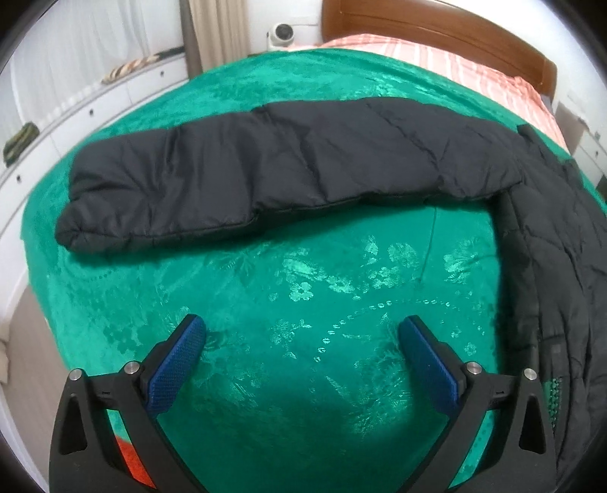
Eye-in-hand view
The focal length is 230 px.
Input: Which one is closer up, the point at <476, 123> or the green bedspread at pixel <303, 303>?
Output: The green bedspread at pixel <303, 303>.
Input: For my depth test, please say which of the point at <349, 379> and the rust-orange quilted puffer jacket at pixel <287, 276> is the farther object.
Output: No rust-orange quilted puffer jacket visible.
